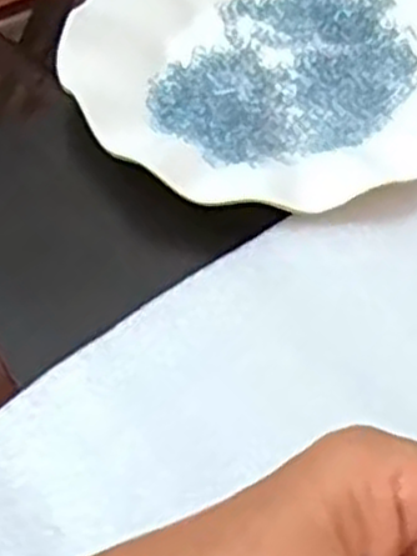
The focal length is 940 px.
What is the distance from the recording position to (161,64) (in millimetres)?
434

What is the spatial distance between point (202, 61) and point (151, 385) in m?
0.169

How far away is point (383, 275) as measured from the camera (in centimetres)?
36.6

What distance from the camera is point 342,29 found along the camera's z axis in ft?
1.455

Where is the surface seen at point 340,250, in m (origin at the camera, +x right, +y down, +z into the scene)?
(0.052, -0.011, 0.369)

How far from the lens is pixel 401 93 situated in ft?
1.380

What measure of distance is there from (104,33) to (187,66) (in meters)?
0.043

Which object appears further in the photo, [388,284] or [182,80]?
[182,80]

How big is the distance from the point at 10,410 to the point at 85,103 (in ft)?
0.458

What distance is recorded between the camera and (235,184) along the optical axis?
1.272 feet

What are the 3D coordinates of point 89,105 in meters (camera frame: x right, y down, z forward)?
(-0.052, -0.075, 0.403)

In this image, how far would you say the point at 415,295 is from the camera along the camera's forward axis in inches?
14.30

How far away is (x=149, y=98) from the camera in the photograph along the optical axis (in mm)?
413

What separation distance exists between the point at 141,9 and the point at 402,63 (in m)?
0.127

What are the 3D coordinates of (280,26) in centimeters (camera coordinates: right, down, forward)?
(3.5, -12.3, 45.1)

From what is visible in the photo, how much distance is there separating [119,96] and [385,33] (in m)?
0.132

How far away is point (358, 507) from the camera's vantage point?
20.9 cm

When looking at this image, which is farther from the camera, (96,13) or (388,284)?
(96,13)

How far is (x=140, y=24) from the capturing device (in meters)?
0.444

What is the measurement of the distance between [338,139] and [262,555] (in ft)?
0.789
